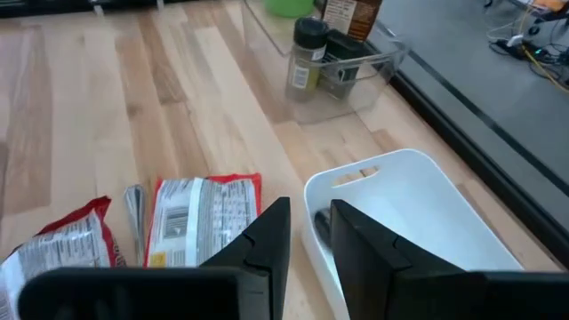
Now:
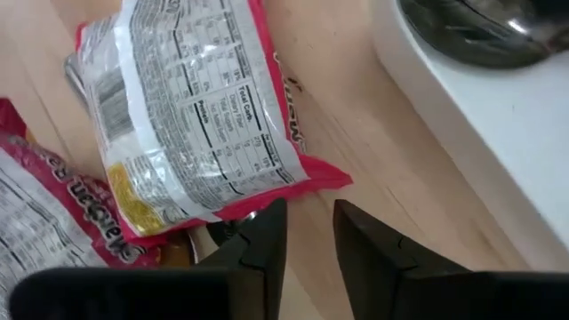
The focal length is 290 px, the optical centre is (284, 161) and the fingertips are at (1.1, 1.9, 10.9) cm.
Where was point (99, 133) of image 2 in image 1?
[156, 233]
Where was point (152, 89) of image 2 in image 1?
[203, 221]
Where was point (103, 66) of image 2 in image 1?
[178, 202]
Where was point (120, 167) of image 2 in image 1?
[163, 254]
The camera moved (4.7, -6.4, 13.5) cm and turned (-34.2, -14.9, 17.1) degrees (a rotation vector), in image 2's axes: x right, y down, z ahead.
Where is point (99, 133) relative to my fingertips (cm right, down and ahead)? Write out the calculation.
In image 1: (156, 233)
Lens distortion: small
With the camera's turn undone = (156, 233) rotated by (34.2, 14.9, -17.1) degrees = (238, 79)
Parallax in x = 238 - 99 = 139 px
Pixels from centre = 238 - 284 = -46 px
Depth = (focal length * move right - pixels from centre * move ahead) / parallax = (290 * 4.7 - (-46) * 13.5) / 139 = (1363 - (-621)) / 139 = 1984 / 139 = 14.3 cm
Right of the camera = (x - centre x) * depth / focal length = (99 - 284) * 14.3 / 290 = -9.1 cm
Down from the camera = (y - centre y) * depth / focal length = (133 - 161) * 14.3 / 290 = -1.4 cm
Offset = (right, down, depth) - fingertips = (-9.1, -1.4, 14.3) - (1.1, 1.9, 10.9) = (-10.2, -3.3, 3.4) cm
Between the fingers? no
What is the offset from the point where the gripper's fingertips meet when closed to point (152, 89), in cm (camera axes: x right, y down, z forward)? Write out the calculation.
In image 1: (203, 221)
Lens distortion: small
With the camera's turn undone = (203, 221) rotated by (34.2, 14.9, -17.1) degrees = (274, 54)
Parallax in x = 274 - 152 = 122 px
Pixels from centre = 274 - 284 = -10 px
Depth = (focal length * move right - pixels from centre * move ahead) / parallax = (290 * 4.7 - (-10) * 13.5) / 122 = (1363 - (-135)) / 122 = 1498 / 122 = 12.3 cm
Right of the camera = (x - centre x) * depth / focal length = (152 - 284) * 12.3 / 290 = -5.6 cm
Down from the camera = (y - centre y) * depth / focal length = (89 - 161) * 12.3 / 290 = -3.1 cm
Offset = (right, down, depth) - fingertips = (-5.6, -3.1, 12.3) - (1.1, 1.9, 10.9) = (-6.7, -5.0, 1.4) cm
Between the fingers? no
